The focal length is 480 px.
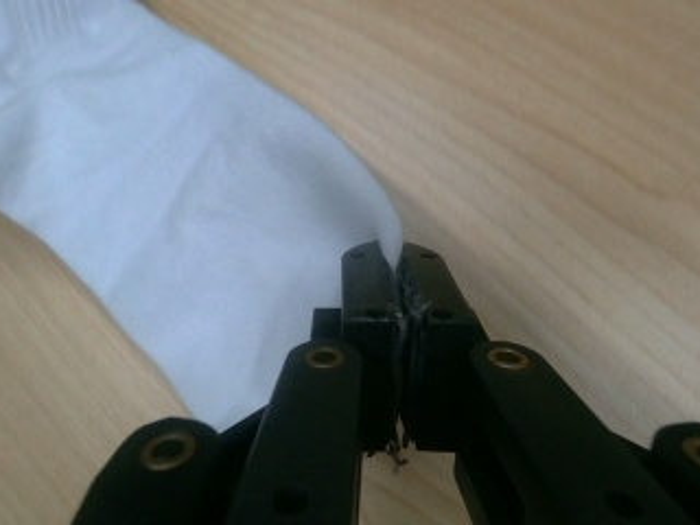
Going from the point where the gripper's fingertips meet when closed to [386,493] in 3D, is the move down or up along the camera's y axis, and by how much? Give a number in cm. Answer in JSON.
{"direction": "down", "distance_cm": 5.8}

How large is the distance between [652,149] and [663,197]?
1.7 centimetres

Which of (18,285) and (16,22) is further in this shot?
(16,22)

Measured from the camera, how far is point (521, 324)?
0.474 feet

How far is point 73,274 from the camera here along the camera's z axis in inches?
6.30

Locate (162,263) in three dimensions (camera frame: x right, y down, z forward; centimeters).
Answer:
(-6.1, 0.0, 15.4)

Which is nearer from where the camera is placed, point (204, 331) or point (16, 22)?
point (204, 331)

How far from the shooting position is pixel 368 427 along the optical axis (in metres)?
0.08

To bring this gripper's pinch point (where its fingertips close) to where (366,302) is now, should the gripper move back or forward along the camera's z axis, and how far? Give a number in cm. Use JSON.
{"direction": "back", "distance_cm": 3.0}

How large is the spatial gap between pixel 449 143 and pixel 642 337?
0.09 meters

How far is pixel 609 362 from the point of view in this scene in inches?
5.50

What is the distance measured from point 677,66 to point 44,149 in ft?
0.74

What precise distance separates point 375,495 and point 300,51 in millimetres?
154

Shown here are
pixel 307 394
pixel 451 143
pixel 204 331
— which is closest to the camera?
pixel 307 394

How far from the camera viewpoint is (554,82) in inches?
6.58

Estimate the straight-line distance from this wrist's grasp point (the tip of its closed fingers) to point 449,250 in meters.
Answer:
0.05

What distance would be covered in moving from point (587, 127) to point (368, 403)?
0.13m

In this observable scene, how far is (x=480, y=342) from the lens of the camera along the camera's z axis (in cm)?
7.8

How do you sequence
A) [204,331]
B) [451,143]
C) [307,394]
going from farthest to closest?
[451,143] > [204,331] > [307,394]

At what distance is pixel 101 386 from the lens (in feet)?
0.49

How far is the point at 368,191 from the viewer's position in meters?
0.13

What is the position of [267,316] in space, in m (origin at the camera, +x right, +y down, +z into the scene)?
(-0.024, 0.016, 0.141)

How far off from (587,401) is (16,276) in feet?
0.62

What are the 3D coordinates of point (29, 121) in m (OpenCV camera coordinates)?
(-0.117, -0.052, 0.170)

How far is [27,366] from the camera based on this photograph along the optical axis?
0.15 m

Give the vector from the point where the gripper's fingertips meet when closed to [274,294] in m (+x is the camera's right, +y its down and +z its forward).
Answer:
(-0.029, 0.003, 0.031)

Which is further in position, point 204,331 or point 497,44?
point 497,44
